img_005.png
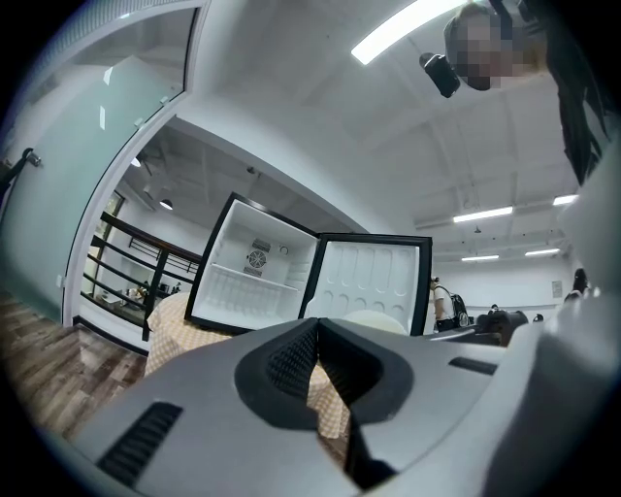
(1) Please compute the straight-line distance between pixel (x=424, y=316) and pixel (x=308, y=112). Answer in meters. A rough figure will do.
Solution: Estimated: 2.9 m.
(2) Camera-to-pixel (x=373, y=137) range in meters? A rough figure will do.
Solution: 2.2 m, roughly.
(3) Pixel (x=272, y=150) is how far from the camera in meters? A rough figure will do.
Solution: Roughly 1.5 m from the viewpoint.
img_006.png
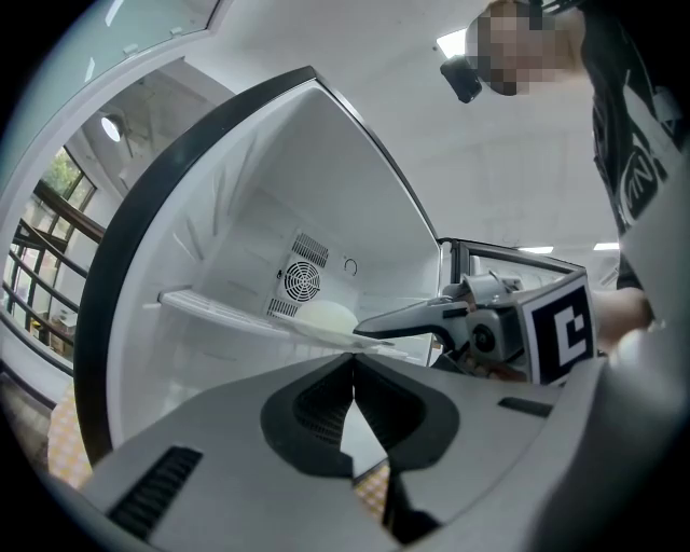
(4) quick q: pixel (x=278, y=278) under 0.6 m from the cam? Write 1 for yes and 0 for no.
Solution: 1
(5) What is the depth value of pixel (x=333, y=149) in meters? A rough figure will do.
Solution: Roughly 0.2 m.
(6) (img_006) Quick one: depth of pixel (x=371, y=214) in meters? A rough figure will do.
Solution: I'd say 0.3 m.
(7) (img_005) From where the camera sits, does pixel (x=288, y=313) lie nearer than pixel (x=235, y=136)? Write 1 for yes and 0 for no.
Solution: 1
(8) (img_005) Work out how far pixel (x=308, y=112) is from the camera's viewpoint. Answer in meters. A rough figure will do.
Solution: About 1.9 m.
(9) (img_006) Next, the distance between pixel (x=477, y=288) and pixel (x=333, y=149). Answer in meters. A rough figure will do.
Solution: About 0.2 m.
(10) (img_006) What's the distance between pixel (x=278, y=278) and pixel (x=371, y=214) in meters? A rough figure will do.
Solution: 0.2 m
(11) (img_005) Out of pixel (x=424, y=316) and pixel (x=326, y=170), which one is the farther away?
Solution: The farther one is pixel (x=326, y=170).
